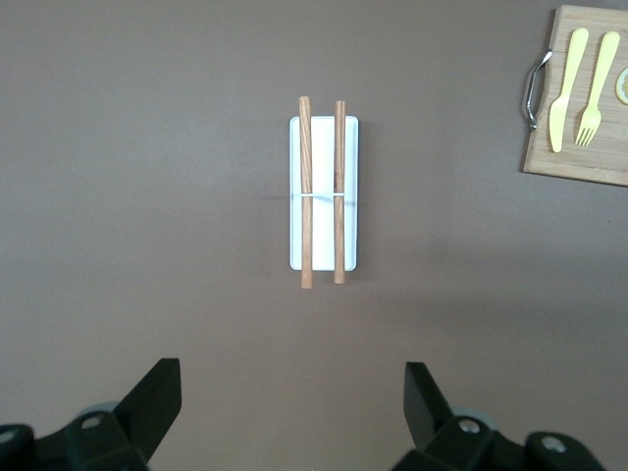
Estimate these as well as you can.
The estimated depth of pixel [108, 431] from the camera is 10.4 centimeters.
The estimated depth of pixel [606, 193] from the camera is 58.0 centimeters.
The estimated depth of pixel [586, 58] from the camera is 54.7 centimeters.
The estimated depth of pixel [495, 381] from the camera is 62.1 centimeters.
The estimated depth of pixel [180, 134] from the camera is 61.1 centimeters.
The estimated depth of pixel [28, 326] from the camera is 66.0 centimeters.
